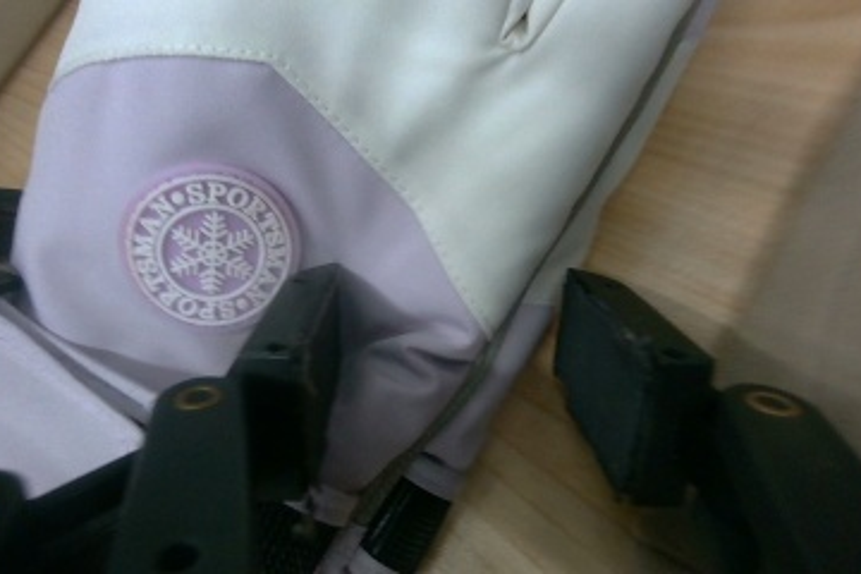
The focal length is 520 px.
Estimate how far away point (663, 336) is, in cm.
7.3
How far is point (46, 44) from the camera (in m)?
0.237
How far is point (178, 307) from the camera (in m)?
0.107
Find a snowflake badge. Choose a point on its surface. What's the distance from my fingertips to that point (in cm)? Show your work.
Where the fingertips would meet: pixel (439, 326), depth ≈ 11.2 cm
Snowflake badge: pixel (211, 235), depth ≈ 10.1 cm
Ahead = object depth - fingertip depth = 10.1 - 11.2 = -1.1 cm
Right of the fingertips ≈ -4.5 cm
Down from the fingertips ≈ -1.8 cm
Total distance = √(ahead² + right² + down²) = √((-1.1)² + (-4.5)² + (-1.8)²) = 5.0 cm
